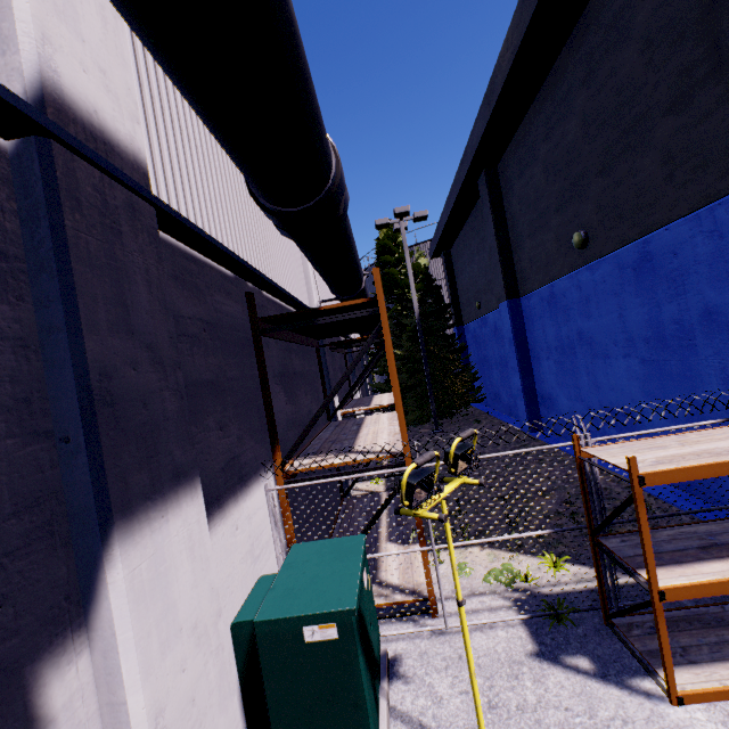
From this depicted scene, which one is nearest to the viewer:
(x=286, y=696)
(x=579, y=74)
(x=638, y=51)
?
(x=286, y=696)

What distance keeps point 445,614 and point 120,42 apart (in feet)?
21.6

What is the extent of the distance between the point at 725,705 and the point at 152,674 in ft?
15.5

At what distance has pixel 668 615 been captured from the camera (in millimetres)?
4199

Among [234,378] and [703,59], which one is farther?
[703,59]

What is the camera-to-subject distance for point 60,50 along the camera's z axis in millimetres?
2191

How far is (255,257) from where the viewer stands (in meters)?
5.97

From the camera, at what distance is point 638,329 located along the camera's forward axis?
7.61 m

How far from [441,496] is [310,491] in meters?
4.38

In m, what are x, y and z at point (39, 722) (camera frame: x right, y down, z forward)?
(-1.47, 1.62, 1.65)

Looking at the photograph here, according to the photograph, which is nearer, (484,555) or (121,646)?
(121,646)

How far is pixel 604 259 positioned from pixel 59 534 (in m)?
10.1

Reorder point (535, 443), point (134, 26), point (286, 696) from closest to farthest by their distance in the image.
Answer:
point (134, 26) < point (286, 696) < point (535, 443)

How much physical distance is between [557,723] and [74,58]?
640cm

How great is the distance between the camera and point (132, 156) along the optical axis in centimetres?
273

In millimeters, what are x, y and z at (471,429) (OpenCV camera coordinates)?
(982, 604, 3359)

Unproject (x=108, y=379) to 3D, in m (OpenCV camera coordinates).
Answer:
(-1.49, 0.09, 2.12)

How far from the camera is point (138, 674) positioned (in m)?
1.98

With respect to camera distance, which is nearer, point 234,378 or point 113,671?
point 113,671

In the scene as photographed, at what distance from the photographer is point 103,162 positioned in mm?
2320

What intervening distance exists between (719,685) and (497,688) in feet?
6.45

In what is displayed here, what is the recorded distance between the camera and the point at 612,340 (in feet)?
28.0

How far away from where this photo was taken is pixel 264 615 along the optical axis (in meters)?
3.08
